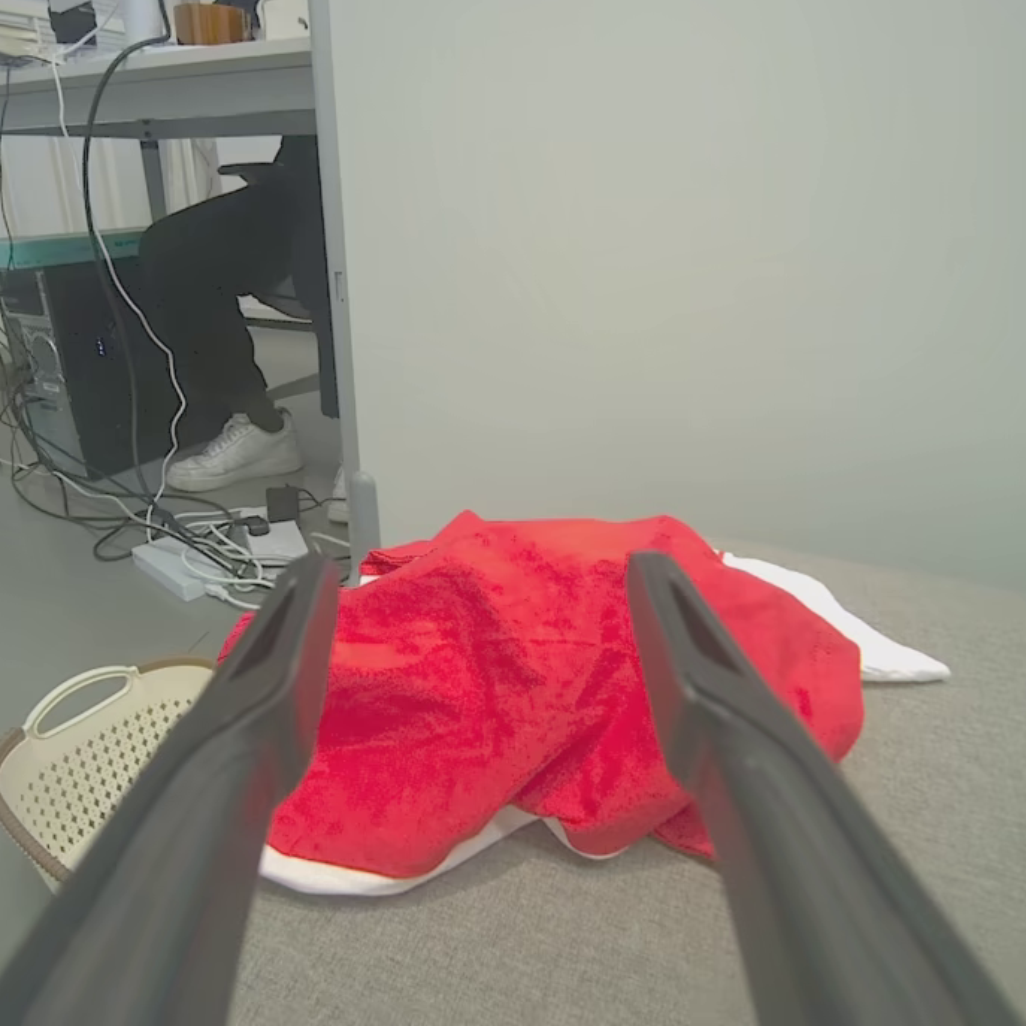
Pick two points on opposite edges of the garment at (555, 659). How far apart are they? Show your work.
True size ≈ 12.1 cm
Edges: (544, 521), (571, 845)
Size in the image = sqrt((571 - 544)^2 + (845 - 521)^2) = 325 px
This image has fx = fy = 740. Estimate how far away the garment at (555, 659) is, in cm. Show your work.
Depth = focal length * true size / size in the image = 740 * 12.1 / 325 = 27.6 cm
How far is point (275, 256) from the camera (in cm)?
147.8
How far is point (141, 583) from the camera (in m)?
1.202
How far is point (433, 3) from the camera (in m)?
0.738
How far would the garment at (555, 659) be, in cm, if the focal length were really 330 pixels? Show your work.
Depth = focal length * true size / size in the image = 330 * 12.1 / 325 = 12.3 cm
